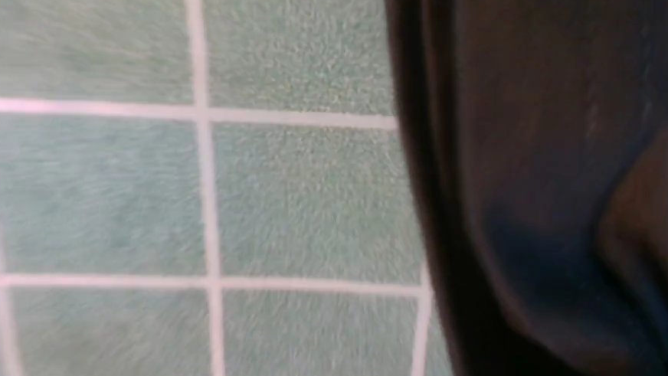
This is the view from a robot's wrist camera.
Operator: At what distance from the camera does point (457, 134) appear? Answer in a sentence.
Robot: In this image, the depth of point (457, 134) is roughly 12.7 cm.
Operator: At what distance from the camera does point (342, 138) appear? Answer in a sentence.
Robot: In this image, the depth of point (342, 138) is roughly 13.8 cm.
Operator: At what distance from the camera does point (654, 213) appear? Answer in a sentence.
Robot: In this image, the depth of point (654, 213) is roughly 12.9 cm.
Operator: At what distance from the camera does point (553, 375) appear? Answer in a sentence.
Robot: In this image, the depth of point (553, 375) is roughly 10.1 cm.
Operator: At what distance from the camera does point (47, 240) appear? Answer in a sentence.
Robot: In this image, the depth of point (47, 240) is roughly 14.8 cm.
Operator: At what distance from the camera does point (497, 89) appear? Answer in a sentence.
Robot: In this image, the depth of point (497, 89) is roughly 12.5 cm.
